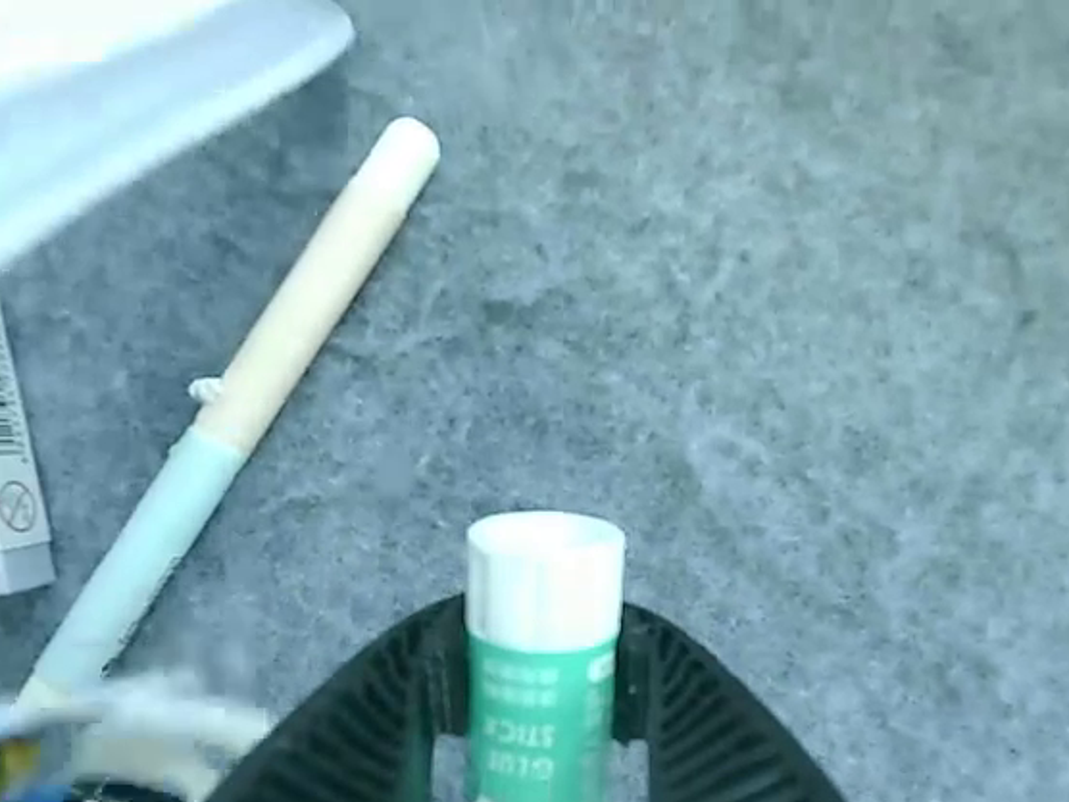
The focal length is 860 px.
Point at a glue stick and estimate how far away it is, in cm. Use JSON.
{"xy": [541, 731], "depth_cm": 11.4}
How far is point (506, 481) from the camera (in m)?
0.174
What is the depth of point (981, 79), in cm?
17.4
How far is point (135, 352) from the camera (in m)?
0.173
